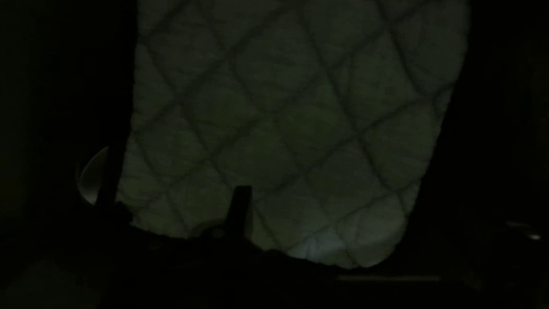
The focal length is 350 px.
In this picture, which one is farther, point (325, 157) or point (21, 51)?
point (325, 157)

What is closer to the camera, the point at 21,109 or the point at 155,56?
the point at 21,109

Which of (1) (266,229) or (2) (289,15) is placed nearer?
(2) (289,15)

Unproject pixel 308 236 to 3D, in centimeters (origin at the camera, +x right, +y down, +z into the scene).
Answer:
(2.2, 5.5, 23.5)

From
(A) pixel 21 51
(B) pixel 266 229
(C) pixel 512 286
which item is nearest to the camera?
(C) pixel 512 286

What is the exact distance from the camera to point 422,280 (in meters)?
0.095

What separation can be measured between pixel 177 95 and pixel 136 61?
1.14 inches

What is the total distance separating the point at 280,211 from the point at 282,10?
0.122m

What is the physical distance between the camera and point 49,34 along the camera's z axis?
0.162m

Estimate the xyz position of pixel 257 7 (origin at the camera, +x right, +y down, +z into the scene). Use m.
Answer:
(-0.009, -0.079, 0.193)

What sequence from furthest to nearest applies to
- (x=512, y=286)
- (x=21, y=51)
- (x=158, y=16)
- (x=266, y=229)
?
(x=266, y=229), (x=158, y=16), (x=21, y=51), (x=512, y=286)

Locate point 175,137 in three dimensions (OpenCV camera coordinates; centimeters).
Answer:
(-6.0, -1.1, 21.8)

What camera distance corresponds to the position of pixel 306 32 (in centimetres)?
19.8

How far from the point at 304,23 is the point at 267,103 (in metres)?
0.049

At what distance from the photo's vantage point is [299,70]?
20.5 centimetres

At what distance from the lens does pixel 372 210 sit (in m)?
0.227

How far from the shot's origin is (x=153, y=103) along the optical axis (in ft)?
0.694

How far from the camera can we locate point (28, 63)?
0.159 metres

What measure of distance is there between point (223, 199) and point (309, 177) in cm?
5.7

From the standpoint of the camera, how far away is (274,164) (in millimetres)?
223

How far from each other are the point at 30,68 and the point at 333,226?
185 mm

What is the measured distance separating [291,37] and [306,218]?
11.3cm

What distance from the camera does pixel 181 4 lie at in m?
0.192
